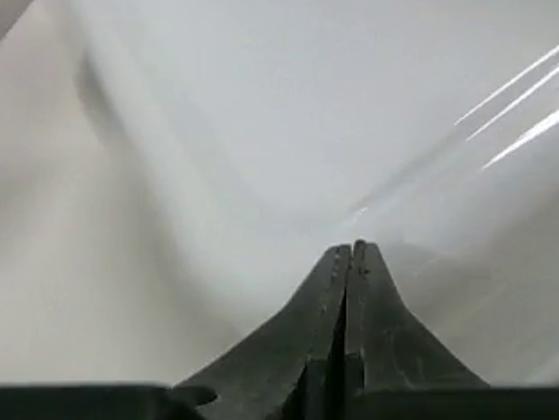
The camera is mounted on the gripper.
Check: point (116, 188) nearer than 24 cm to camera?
No.
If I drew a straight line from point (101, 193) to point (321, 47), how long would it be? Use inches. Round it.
16 in.
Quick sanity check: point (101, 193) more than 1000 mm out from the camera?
No.
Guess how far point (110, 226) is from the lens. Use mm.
588 mm.
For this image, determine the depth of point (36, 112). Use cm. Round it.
72 cm.
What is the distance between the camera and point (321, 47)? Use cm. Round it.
23 cm.
